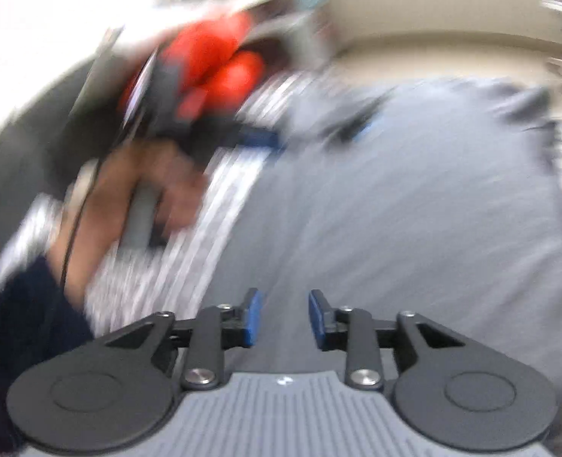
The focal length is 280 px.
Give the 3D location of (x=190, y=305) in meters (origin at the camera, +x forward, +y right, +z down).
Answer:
(0.275, -0.094, 0.080)

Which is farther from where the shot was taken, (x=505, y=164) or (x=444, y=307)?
(x=505, y=164)

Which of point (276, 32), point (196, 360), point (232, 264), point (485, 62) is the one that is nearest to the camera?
point (196, 360)

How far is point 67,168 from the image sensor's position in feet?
2.084

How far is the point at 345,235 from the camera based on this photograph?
0.841 feet

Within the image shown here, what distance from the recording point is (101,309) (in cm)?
35.0

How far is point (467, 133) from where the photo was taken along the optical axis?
27.2 centimetres

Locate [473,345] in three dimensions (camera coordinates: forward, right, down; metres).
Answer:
(0.059, 0.053, 0.032)

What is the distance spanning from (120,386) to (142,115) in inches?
8.16

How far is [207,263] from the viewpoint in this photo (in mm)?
307

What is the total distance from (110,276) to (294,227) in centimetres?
32.0

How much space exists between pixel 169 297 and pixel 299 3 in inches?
77.20

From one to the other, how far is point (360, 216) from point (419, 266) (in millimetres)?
80

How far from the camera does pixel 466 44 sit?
50.72 inches

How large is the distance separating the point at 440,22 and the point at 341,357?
7.064ft

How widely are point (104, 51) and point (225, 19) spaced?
30.8cm

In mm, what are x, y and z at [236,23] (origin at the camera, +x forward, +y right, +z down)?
(574, -115, -520)

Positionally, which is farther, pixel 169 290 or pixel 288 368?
pixel 169 290

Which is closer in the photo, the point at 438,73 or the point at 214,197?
the point at 214,197

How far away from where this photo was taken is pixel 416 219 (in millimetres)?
235

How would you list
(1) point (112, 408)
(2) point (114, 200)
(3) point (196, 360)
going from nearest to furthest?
(1) point (112, 408), (3) point (196, 360), (2) point (114, 200)

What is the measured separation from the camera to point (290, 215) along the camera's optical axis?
0.301 m

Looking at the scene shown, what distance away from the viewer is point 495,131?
0.834 ft
